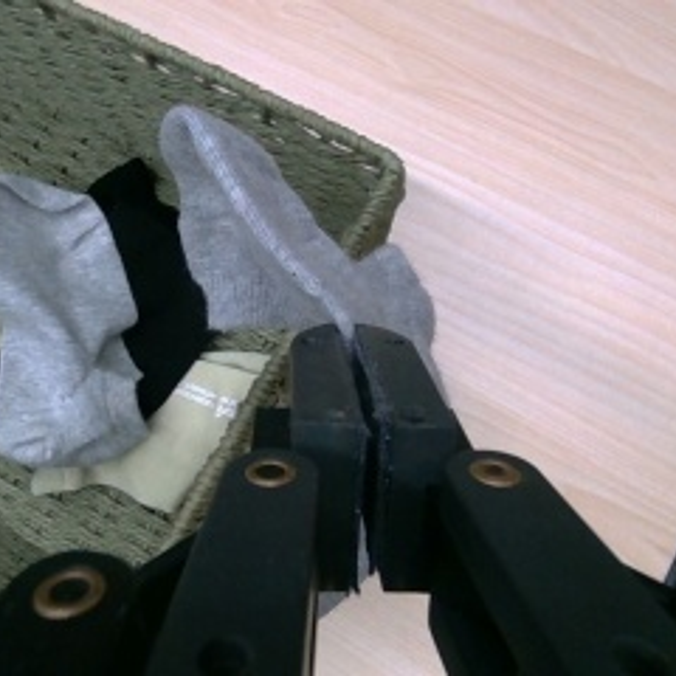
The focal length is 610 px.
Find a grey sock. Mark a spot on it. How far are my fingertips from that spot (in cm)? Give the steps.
Where the fingertips would meet: at (339, 384), depth ≈ 11.2 cm
Grey sock: at (46, 266), depth ≈ 27.7 cm
Forward = object depth - fingertip depth = 27.7 - 11.2 = 16.5 cm
Right of the fingertips ≈ -12.0 cm
Down from the fingertips ≈ -4.2 cm
Total distance = √(forward² + right² + down²) = √(16.5² + (-12.0)² + (-4.2)²) = 20.8 cm
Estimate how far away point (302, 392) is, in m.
0.089
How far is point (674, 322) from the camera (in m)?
0.310
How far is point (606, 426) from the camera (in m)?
0.302
